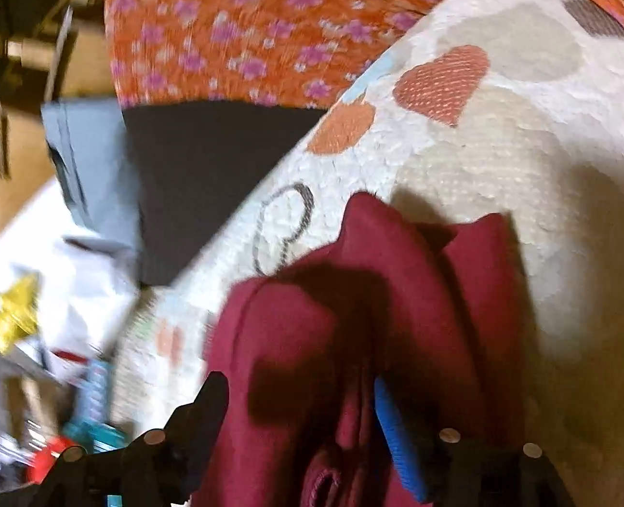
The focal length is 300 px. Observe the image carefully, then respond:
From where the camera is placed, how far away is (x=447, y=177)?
6.67 inches

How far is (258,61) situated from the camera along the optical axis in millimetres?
303

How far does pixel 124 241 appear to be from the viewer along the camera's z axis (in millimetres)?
608

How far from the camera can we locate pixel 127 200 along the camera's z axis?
0.513 m

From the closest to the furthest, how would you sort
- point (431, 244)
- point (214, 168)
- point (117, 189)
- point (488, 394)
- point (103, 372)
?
point (488, 394) < point (431, 244) < point (214, 168) < point (117, 189) < point (103, 372)

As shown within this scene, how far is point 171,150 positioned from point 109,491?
44.8cm

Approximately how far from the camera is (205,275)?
511mm

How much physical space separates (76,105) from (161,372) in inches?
23.46

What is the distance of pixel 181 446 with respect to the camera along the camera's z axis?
6.2 cm

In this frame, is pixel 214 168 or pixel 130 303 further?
pixel 130 303

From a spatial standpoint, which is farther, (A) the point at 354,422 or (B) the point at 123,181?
(B) the point at 123,181

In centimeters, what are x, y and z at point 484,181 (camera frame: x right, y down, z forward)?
(9.8, -4.5, 14.7)

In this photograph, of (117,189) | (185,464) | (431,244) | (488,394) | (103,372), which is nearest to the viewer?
(185,464)

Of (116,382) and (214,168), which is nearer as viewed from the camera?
(214,168)

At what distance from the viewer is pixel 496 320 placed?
0.336ft

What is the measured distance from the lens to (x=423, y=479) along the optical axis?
0.181 feet

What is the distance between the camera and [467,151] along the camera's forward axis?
0.529 feet

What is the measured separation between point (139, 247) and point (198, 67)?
1.537 feet

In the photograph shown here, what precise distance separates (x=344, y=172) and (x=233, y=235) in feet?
0.829

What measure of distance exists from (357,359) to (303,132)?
0.341 meters

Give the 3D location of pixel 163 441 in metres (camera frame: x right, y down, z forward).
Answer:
(-0.040, 0.049, 0.061)

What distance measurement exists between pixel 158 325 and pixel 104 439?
376mm

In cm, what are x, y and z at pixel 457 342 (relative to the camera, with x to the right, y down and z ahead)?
(5.7, 3.2, 10.2)
